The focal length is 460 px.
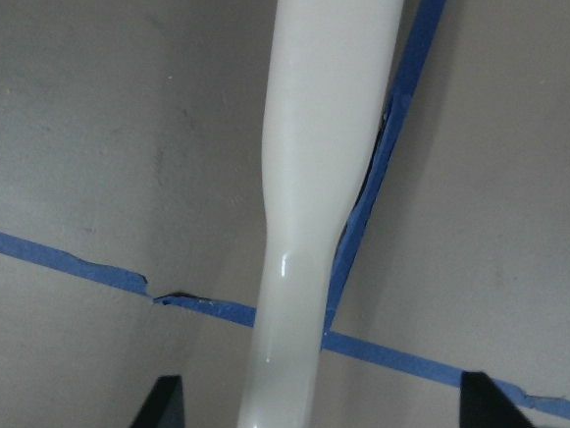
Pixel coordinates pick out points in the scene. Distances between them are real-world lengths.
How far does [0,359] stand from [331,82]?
20.5 centimetres

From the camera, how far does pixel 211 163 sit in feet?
0.662

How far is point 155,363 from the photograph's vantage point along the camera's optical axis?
22.1cm

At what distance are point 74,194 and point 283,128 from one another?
11.2 cm

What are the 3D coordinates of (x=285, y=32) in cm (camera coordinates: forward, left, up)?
(14.3, 0.0, 5.6)

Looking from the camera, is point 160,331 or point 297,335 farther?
point 160,331

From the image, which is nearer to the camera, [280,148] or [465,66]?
[280,148]

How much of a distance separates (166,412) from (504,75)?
18.2 centimetres

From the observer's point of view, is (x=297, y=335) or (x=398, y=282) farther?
(x=398, y=282)

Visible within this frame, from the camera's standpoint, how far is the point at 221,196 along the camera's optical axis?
0.205 meters

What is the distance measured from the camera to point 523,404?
0.732 feet

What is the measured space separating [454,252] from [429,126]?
0.059 meters

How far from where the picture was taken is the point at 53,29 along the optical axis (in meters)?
0.192

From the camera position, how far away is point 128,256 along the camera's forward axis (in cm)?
21.1

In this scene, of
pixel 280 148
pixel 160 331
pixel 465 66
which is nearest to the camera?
pixel 280 148

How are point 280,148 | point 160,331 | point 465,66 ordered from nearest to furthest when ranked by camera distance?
point 280,148 → point 465,66 → point 160,331

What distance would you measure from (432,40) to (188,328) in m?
0.168

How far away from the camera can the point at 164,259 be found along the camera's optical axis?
0.691 ft

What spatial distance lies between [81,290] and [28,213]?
1.66 inches

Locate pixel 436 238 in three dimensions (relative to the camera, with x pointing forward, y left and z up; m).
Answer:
(0.207, -0.069, -0.011)

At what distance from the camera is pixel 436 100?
0.641 feet

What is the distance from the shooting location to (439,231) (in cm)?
20.7

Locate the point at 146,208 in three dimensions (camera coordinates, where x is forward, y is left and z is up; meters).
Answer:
(0.206, 0.062, 0.002)
